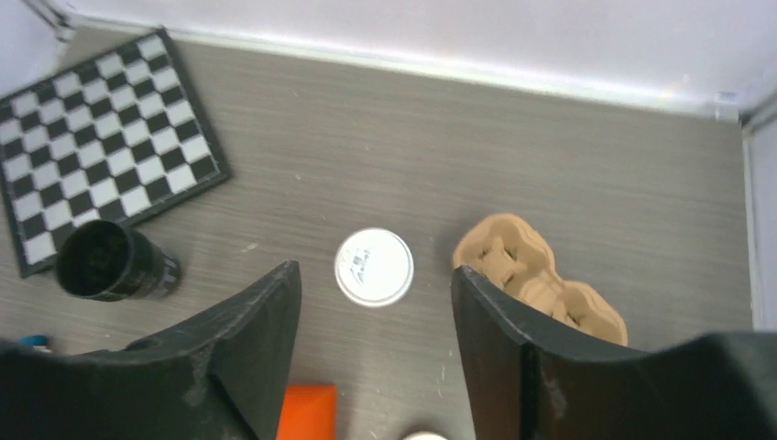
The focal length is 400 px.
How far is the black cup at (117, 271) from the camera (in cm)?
45.9
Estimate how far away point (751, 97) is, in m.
0.57
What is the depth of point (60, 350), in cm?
53.0
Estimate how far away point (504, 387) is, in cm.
8.9
